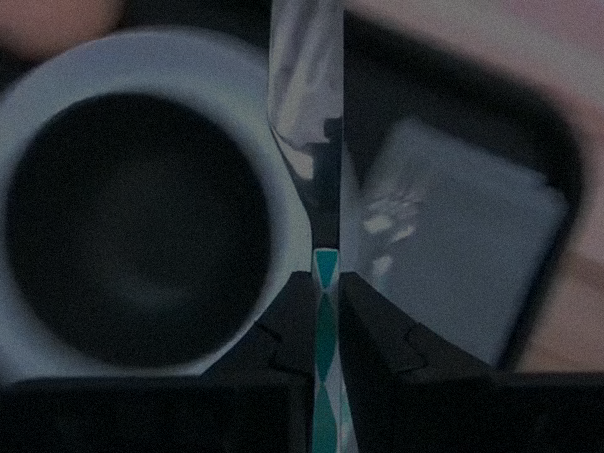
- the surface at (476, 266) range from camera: 11 inches
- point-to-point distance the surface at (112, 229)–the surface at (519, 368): 11 inches
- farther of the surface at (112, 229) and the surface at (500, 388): the surface at (112, 229)
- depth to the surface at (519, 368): 11 inches
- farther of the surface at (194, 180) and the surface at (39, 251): the surface at (194, 180)
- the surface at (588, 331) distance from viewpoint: 12 inches
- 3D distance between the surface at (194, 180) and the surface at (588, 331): 12 inches
